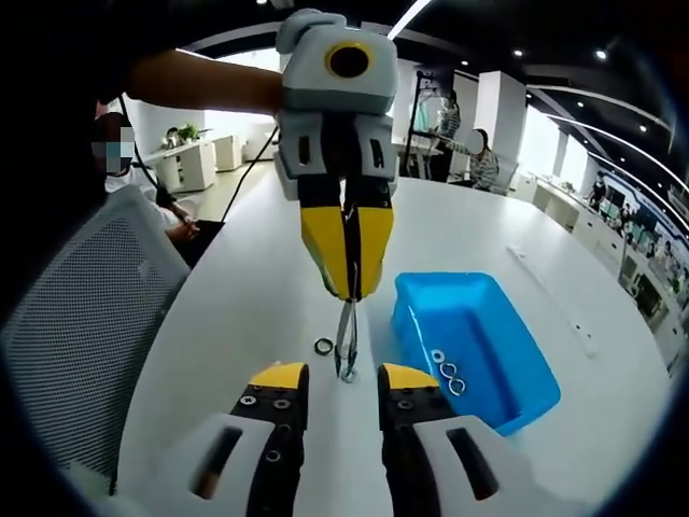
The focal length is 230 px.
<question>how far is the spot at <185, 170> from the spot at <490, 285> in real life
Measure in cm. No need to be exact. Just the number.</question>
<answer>372</answer>
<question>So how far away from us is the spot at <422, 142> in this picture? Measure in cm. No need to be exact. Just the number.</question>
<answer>190</answer>
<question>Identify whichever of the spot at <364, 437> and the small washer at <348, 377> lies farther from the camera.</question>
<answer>small washer at <348, 377></answer>
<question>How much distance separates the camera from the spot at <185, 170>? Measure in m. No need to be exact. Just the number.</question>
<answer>2.55</answer>
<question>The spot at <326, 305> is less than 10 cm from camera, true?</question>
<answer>no</answer>
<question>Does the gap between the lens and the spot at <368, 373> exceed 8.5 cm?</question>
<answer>yes</answer>
